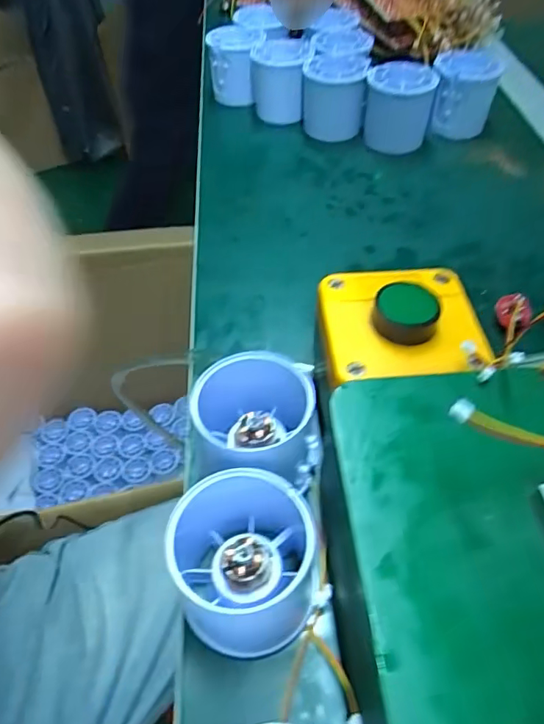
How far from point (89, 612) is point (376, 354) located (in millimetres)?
325

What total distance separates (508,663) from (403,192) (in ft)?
1.131

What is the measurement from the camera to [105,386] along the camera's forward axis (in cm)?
122.5

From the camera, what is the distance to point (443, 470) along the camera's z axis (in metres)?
0.176

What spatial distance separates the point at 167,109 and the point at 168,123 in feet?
0.148

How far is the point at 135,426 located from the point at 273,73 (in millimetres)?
816

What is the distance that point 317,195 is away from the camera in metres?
0.406

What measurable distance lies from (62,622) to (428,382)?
0.343 meters

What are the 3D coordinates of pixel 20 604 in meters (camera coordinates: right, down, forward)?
(-0.193, 0.187, 0.398)

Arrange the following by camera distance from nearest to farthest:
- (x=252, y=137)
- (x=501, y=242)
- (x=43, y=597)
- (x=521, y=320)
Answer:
(x=521, y=320), (x=501, y=242), (x=43, y=597), (x=252, y=137)

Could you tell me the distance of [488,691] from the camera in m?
0.137

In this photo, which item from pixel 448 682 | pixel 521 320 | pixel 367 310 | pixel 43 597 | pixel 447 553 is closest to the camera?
pixel 448 682

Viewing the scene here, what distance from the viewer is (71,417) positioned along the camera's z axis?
1.104 m

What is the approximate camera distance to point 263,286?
0.337 m

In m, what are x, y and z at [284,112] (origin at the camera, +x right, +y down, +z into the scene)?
(0.011, -0.230, 0.479)

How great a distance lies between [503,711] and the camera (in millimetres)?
135

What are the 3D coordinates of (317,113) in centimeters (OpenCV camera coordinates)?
(4.1, -22.4, 46.6)

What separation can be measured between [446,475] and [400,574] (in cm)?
3.8

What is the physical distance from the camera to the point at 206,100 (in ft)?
1.725

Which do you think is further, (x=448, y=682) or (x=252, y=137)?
(x=252, y=137)

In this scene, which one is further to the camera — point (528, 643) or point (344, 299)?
point (344, 299)

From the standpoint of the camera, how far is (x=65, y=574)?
1.385 ft

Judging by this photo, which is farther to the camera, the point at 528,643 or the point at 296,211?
the point at 296,211
